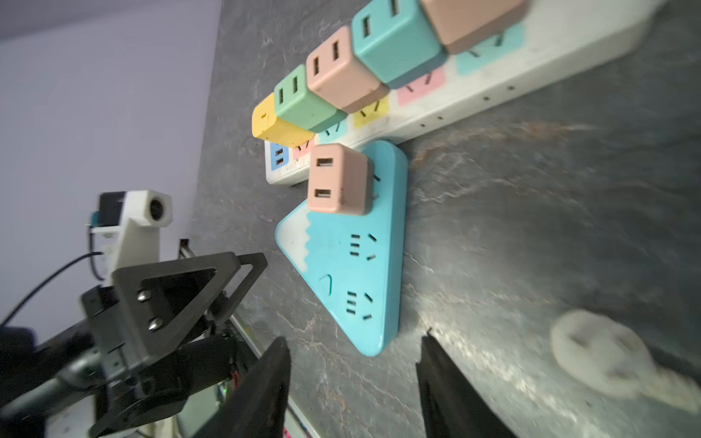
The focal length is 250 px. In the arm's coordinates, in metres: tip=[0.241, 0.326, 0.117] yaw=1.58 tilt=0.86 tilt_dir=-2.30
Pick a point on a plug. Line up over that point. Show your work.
Plug: at (339, 192)
Spot straight below the gripper: (449, 300)
Offset right in the image ≈ -0.039 m
Offset up in the image ≈ 0.067 m
Image right, in the arm's axes = (cos(yaw), sin(yaw)) = (cos(1.58), sin(1.58)) = (-0.009, 1.000)
Image up, in the arm's axes = (-sin(yaw), cos(yaw)) = (-1.000, -0.009)
Move = offset right × image right + offset up × image up = -0.039 × (-0.009, 1.000) + 0.067 × (-1.000, -0.009) = (-0.067, -0.040) m
New position = tip + move = (0.241, 0.326) + (-0.067, -0.040) = (0.174, 0.286) m
Length of the move = √((-0.067)² + (-0.040)²) = 0.078 m
Lined up already (within 0.02 m)? 0.078 ≥ 0.02, so no
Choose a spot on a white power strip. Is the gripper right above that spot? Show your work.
White power strip: at (570, 35)
Spot straight below the gripper: (449, 300)
Offset right in the image ≈ 0.070 m
Offset up in the image ≈ 0.131 m
Image right, in the arm's axes = (cos(yaw), sin(yaw)) = (cos(1.58), sin(1.58)) = (-0.009, 1.000)
Image up, in the arm's axes = (-sin(yaw), cos(yaw)) = (-1.000, -0.009)
Move = offset right × image right + offset up × image up = 0.070 × (-0.009, 1.000) + 0.131 × (-1.000, -0.009) = (-0.132, 0.069) m
New position = tip + move = (0.241, 0.326) + (-0.132, 0.069) = (0.109, 0.395) m
Length of the move = √((-0.132)² + 0.069²) = 0.149 m
Lined up (within 0.02 m)? 0.149 ≥ 0.02, so no
